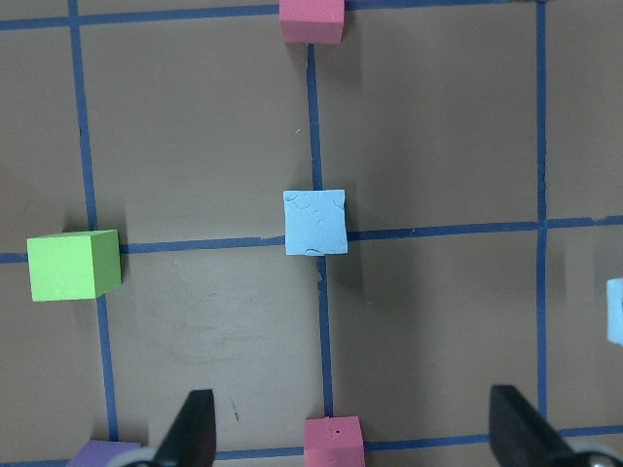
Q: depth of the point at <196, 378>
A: 492 millimeters
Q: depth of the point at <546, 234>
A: 483 millimeters
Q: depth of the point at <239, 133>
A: 470 millimeters
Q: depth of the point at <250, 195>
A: 476 millimeters
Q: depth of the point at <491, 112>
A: 471 millimeters
